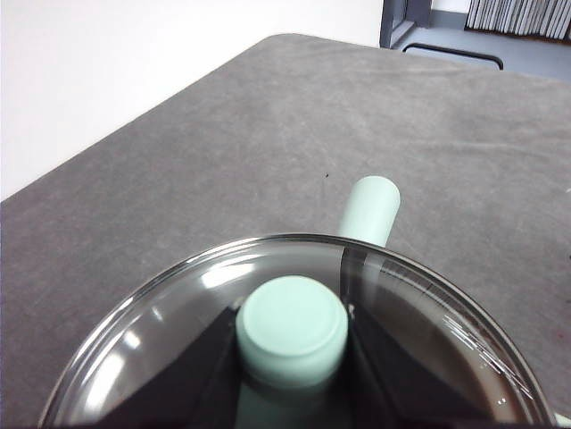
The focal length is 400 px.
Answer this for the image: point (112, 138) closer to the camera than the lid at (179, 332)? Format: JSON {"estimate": false}
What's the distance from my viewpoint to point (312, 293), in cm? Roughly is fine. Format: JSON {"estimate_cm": 12}
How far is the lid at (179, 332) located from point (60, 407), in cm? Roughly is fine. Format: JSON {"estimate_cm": 5}
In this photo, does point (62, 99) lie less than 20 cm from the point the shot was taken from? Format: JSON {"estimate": false}
